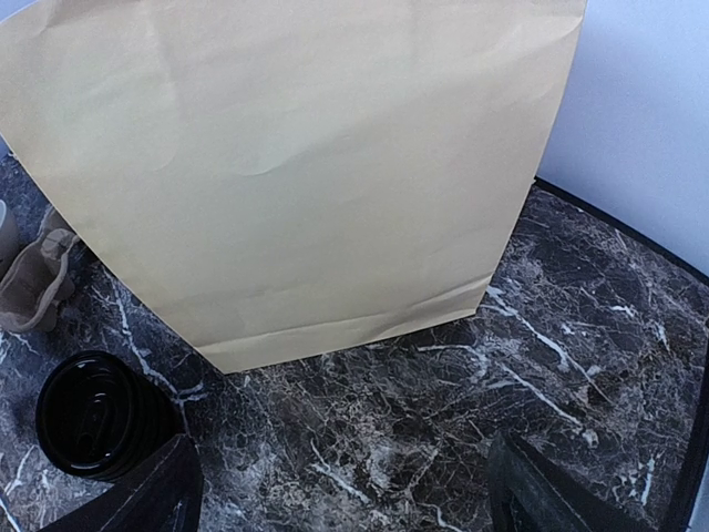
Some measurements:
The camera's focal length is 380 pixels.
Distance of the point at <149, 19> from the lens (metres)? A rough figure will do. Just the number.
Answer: 0.08
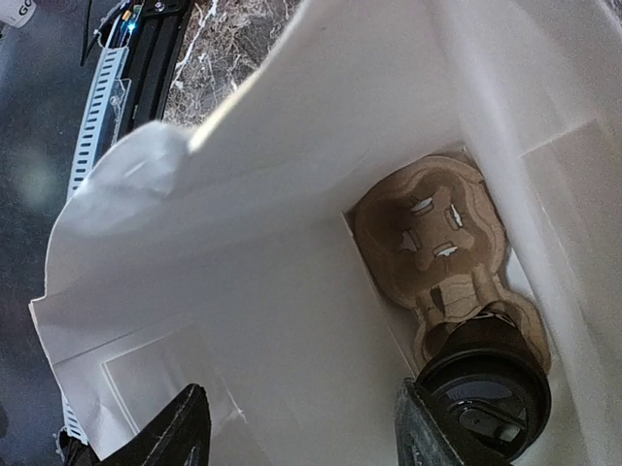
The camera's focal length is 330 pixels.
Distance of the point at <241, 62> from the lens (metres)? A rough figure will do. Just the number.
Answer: 0.33
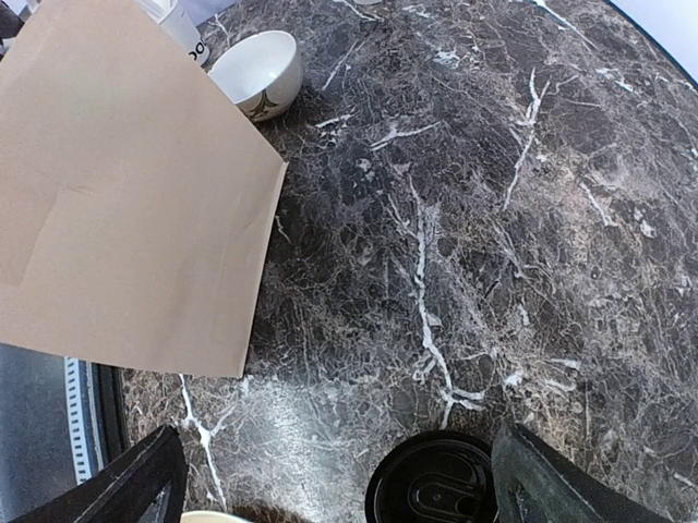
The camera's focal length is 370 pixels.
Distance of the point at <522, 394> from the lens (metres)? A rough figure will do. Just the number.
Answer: 0.23
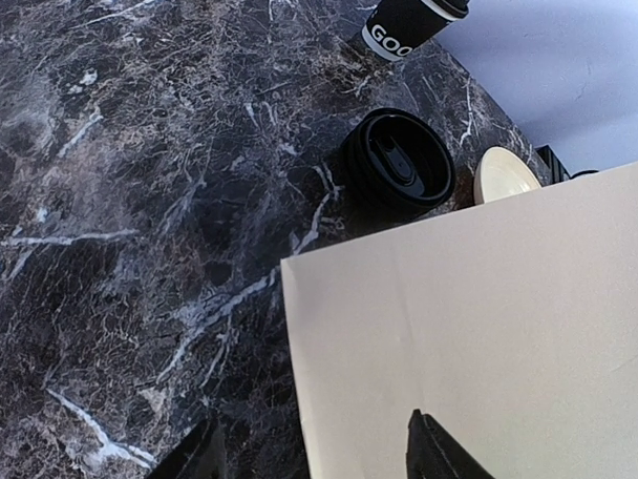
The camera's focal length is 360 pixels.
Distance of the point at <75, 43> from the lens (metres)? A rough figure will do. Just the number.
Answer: 0.21
